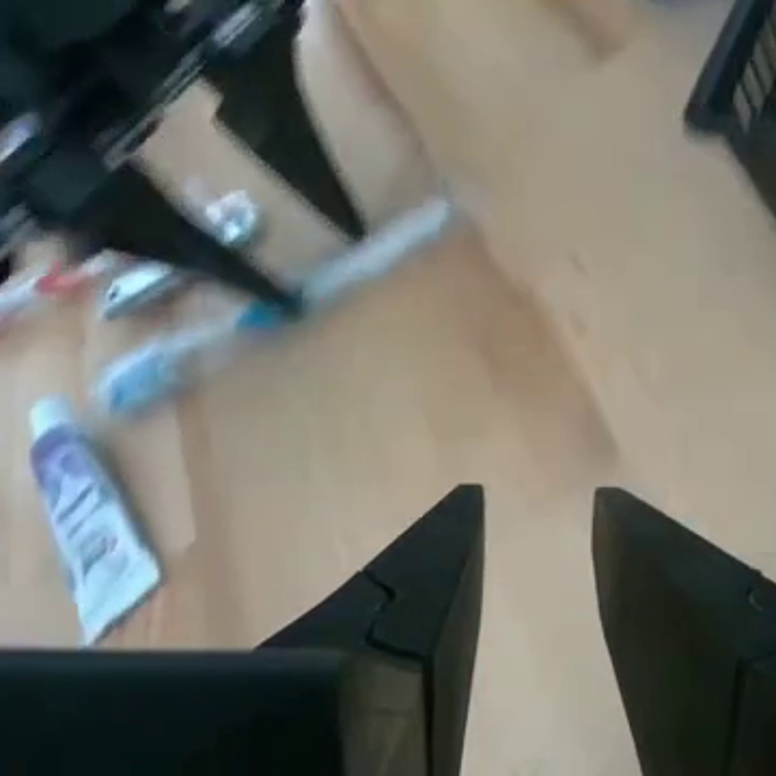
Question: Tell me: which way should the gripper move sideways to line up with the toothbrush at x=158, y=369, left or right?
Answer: Left.

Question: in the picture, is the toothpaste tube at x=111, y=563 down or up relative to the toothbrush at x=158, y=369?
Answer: Down.

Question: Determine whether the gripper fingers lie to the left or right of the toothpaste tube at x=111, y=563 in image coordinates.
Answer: Right.

